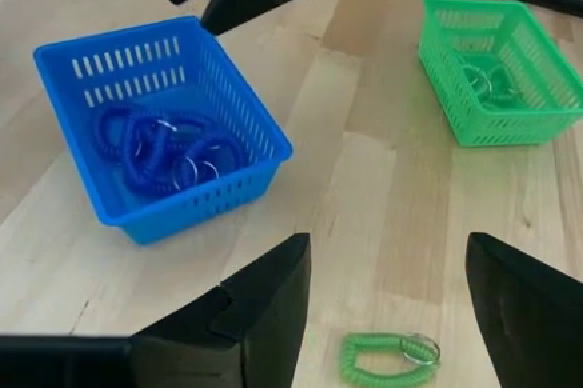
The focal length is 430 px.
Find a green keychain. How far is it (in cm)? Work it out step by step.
Location: (418, 347)
Endpoints: (340, 363), (439, 363)
Span in the image = 439 - 340 = 99 px
Actual span ≈ 6.3 cm
Depth = focal length · actual span / span in the image = 430 · 6.3 / 99 = 27.4 cm
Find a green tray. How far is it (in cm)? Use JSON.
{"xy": [512, 94], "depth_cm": 43.6}
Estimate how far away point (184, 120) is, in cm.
32.4
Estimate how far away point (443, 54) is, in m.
0.39
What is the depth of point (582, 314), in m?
0.06
